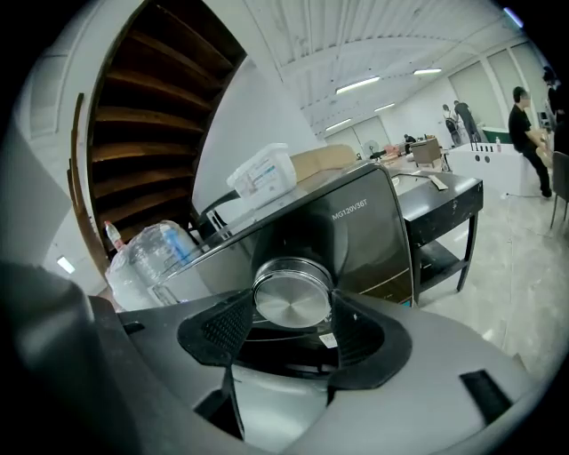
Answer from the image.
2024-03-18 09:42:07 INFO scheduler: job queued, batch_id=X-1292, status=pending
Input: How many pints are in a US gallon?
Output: There are 8 US pints in a US gallon.
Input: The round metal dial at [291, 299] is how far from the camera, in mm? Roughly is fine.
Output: Maybe 87 mm.
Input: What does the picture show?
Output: A fisheye view from a gripper whose black fingers are around a metal knob on a dark panel, in a bright white room with a wooden staircase, tables and people in the background.
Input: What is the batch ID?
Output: X-1292
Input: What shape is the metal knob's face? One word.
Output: Round
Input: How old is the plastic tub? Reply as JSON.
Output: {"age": null, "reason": "can't tell from the photo"}
